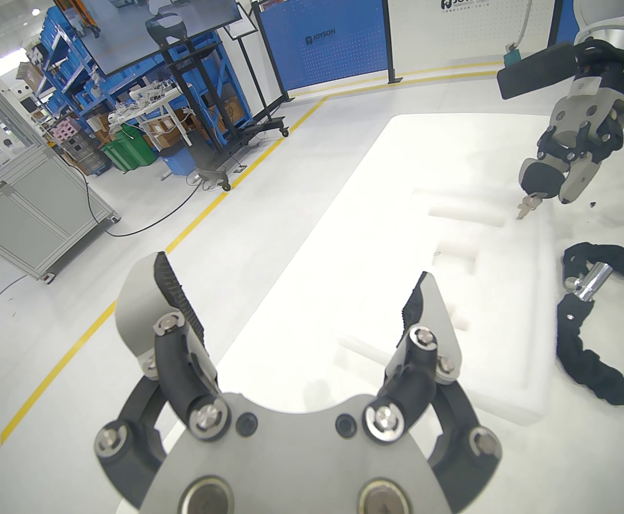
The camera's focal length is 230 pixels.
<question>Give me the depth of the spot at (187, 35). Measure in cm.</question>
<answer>~164.7 centimeters</answer>
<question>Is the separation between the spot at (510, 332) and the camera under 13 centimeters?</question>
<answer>nope</answer>
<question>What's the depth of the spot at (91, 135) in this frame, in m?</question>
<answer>~4.343 meters</answer>
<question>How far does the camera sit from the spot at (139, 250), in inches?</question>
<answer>~73.8 inches</answer>
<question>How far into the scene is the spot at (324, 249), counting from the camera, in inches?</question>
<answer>~16.1 inches</answer>
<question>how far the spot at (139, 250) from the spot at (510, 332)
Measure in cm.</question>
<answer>~224.9 centimeters</answer>
